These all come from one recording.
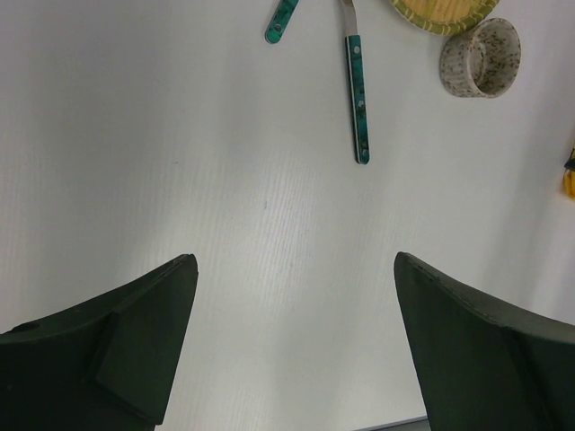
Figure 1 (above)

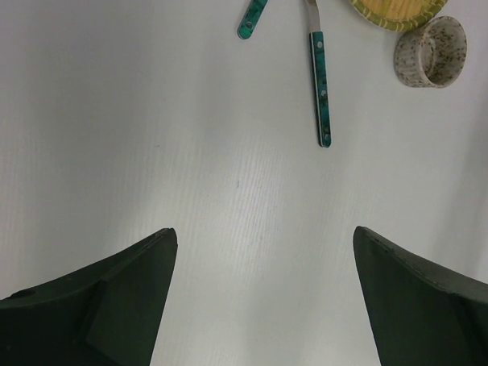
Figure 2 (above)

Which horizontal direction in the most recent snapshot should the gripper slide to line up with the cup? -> right
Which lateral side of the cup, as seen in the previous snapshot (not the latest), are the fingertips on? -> left
